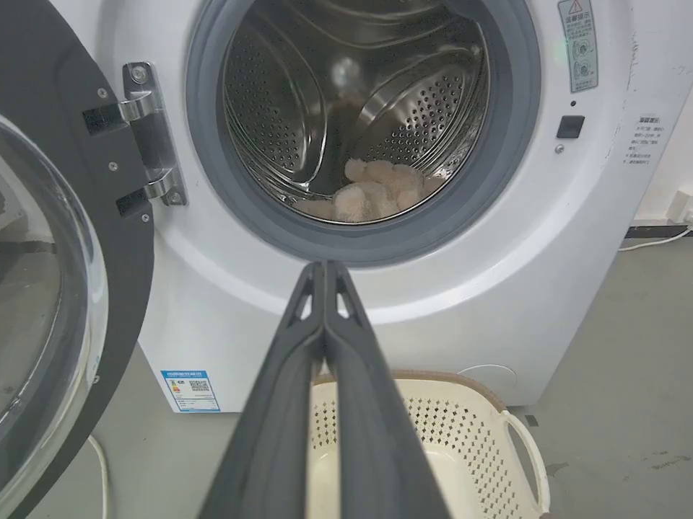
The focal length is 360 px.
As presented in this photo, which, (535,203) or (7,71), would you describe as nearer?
(7,71)

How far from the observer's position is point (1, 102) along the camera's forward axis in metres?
0.203

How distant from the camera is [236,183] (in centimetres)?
37.0

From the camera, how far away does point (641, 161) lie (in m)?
0.347

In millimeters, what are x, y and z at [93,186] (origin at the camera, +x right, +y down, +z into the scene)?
(-203, -59, 270)

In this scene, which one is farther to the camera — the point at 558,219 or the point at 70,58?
the point at 558,219

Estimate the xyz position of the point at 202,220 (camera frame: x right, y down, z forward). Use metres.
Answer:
(-0.165, -0.044, 0.394)

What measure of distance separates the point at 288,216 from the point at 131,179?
7.82 inches

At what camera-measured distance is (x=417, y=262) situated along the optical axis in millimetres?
435

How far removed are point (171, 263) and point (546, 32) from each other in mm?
442

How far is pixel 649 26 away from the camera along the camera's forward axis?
0.279 m

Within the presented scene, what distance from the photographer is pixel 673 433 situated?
1.889ft

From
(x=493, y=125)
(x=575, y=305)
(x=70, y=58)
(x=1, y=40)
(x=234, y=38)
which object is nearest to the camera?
(x=1, y=40)

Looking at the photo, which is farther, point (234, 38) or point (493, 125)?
point (493, 125)

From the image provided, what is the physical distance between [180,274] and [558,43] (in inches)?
17.78

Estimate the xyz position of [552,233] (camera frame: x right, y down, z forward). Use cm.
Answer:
(22.9, -2.9, 39.5)

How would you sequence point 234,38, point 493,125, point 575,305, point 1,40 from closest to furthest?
point 1,40
point 234,38
point 493,125
point 575,305

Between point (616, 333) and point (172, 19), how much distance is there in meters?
0.936

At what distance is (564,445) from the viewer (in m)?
0.567

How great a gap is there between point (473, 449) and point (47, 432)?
503 millimetres

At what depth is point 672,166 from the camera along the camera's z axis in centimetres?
92.9

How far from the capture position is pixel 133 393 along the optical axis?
63.2cm

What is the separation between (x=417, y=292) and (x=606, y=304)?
0.632 metres
